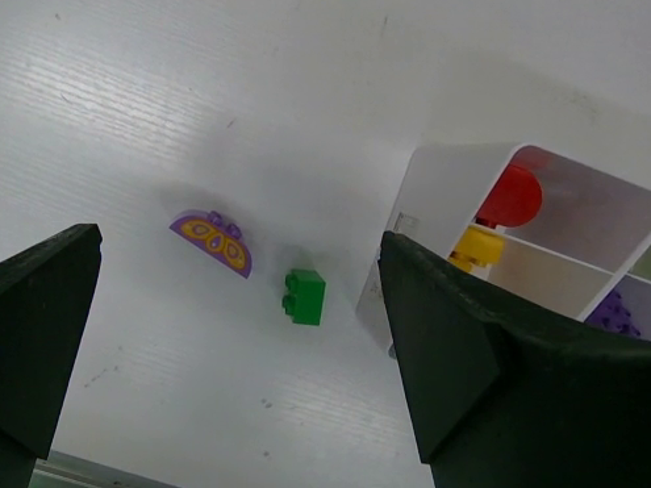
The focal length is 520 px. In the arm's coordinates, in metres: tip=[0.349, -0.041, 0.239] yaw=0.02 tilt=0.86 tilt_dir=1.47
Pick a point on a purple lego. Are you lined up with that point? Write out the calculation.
Purple lego: pixel (209, 230)
Where the gripper would land if it went straight down: (209, 194)
Gap right in the image ≈ -0.001 m
Gap up in the image ≈ -0.022 m
Image right, in the arm's axes = (cos(yaw), sin(yaw)) = (cos(0.02), sin(0.02)) = (1.000, 0.020)
Image up, in the arm's axes = (-sin(yaw), cos(yaw)) = (-0.020, 1.000)
Move = gap right × image right + gap up × image up = -0.001 × (1.000, 0.020) + (-0.022) × (-0.020, 1.000) = (-0.001, -0.022) m
Goal = tip + move = (0.349, -0.041) + (-0.001, -0.022) = (0.348, -0.063) m
Length of the move = √((-0.001)² + (-0.022)²) = 0.022 m
Lined up (within 0.02 m)? 0.022 ≥ 0.02, so no
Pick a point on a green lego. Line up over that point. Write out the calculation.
Green lego: pixel (305, 286)
Where the gripper would land if it went straight down: (209, 194)
Gap right in the image ≈ 0.065 m
Gap up in the image ≈ -0.061 m
Image right, in the arm's axes = (cos(yaw), sin(yaw)) = (cos(0.02), sin(0.02)) = (1.000, 0.020)
Image up, in the arm's axes = (-sin(yaw), cos(yaw)) = (-0.020, 1.000)
Move = gap right × image right + gap up × image up = 0.065 × (1.000, 0.020) + (-0.061) × (-0.020, 1.000) = (0.066, -0.060) m
Goal = tip + move = (0.349, -0.041) + (0.066, -0.060) = (0.415, -0.101) m
Length of the move = √(0.066² + (-0.060)²) = 0.089 m
Already lined up (within 0.02 m)? 0.089 ≥ 0.02, so no
